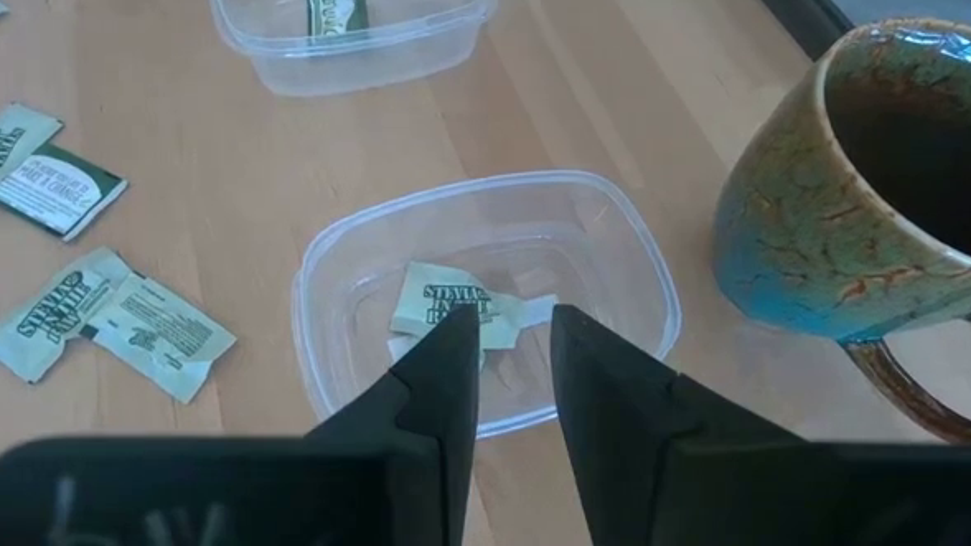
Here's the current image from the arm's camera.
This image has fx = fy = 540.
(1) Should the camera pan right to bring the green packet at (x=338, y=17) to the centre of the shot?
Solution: no
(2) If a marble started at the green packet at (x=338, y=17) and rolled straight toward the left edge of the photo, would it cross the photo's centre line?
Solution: no
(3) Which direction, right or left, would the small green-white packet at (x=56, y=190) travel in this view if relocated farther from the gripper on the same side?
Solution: left
